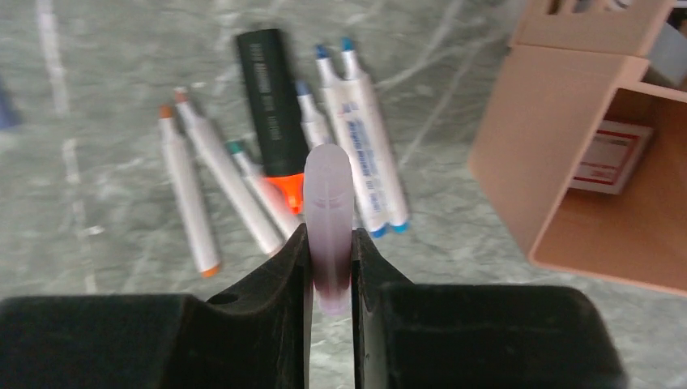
Q1. What's the difference between how far the point at (108, 99) is and how far the pale purple highlighter barrel at pixel (328, 203) is from the camera?
[a] 3.4 cm
[b] 7.0 cm
A1. b

Q2. please estimate depth for the orange file organizer at pixel (560, 161)
[a] 11.1 cm
[b] 6.8 cm
[c] 4.1 cm
A2. a

Q3. Guess how far the point at (501, 217) is from the lens.
[a] 22.7 cm
[b] 14.6 cm
[c] 35.5 cm
A3. b

